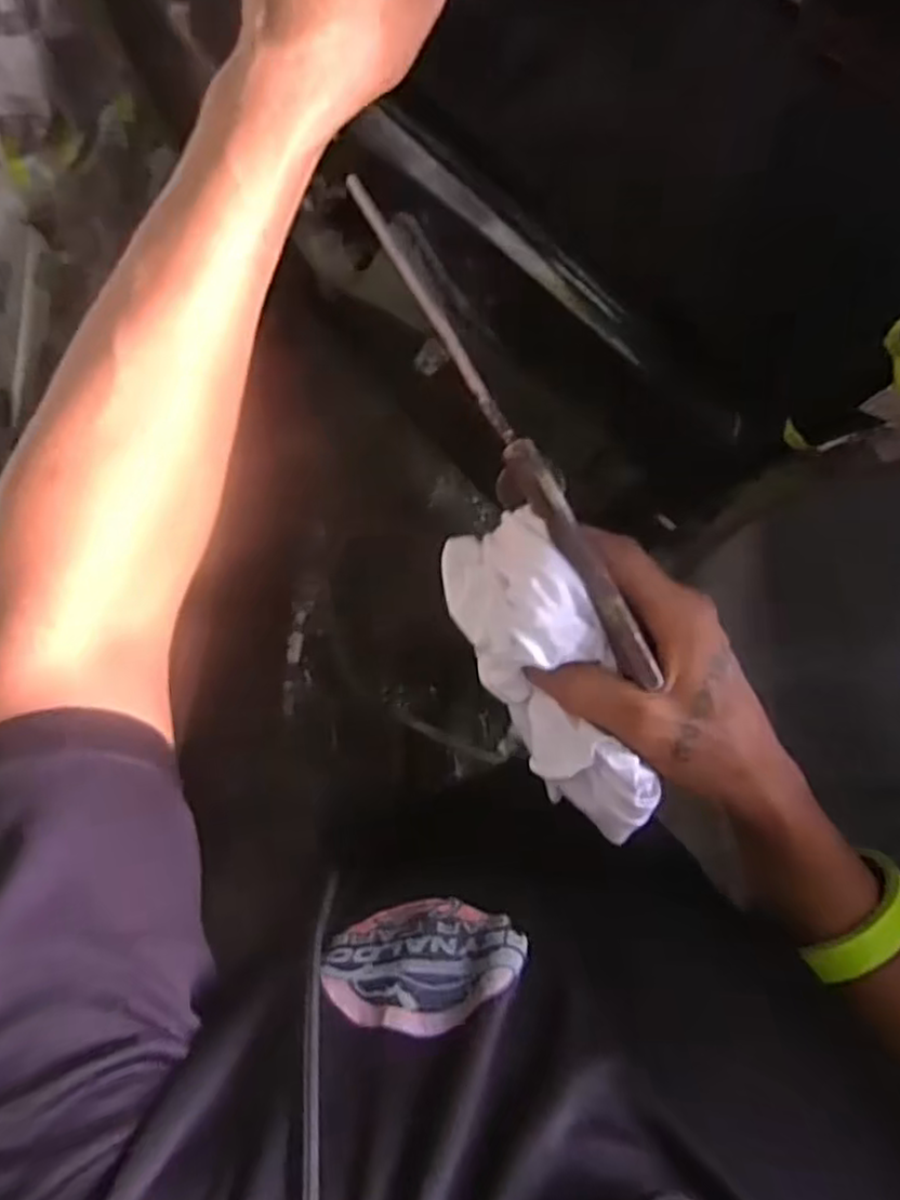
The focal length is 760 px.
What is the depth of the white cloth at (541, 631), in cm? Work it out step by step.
Opposite edges: (470, 536), (621, 845)
Actual size ~ 16.7 cm
Size in the image = sqrt((621 - 470)**2 + (845 - 536)**2) = 344 px
Depth = focal length * actual size / size in the image = 760 * 16.7 / 344 = 36.9 cm
